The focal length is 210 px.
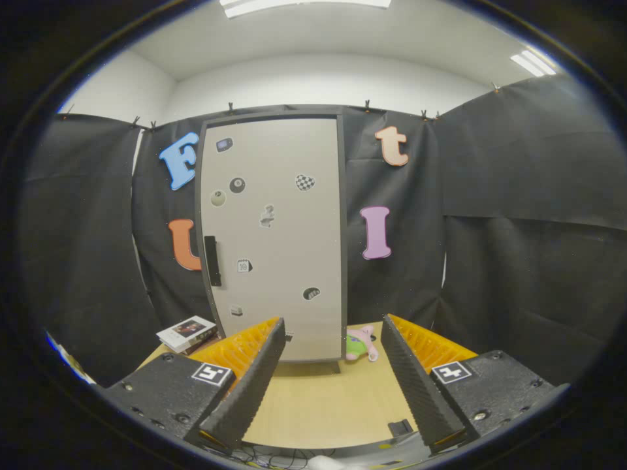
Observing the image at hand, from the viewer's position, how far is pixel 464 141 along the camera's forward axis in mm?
942

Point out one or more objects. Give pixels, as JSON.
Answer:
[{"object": "book", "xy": [187, 333]}, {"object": "shoe cabinet", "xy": [275, 235]}, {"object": "dark handle", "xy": [212, 261]}, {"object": "wooden table", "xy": [321, 405]}]

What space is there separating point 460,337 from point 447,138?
5.104 ft

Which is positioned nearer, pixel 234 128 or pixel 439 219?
pixel 234 128

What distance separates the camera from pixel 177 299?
1.22m

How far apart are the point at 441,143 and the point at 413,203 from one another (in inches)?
21.77

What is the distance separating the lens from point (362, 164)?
1178 mm

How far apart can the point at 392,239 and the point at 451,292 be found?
0.63 metres

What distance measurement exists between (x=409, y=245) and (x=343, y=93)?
4.198 feet

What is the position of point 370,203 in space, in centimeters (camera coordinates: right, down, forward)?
(32.8, -20.8, 119.7)

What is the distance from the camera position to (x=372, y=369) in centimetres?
65.2

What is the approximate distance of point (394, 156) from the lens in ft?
3.85

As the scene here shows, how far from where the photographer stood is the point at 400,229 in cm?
122.2

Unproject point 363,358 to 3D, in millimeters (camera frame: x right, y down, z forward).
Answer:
(202, 594, 738)

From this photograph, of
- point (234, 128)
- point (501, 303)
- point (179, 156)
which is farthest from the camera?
point (179, 156)

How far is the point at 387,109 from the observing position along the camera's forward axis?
1.16 m

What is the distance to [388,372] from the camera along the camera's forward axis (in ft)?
2.03

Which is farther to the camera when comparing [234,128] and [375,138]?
[375,138]
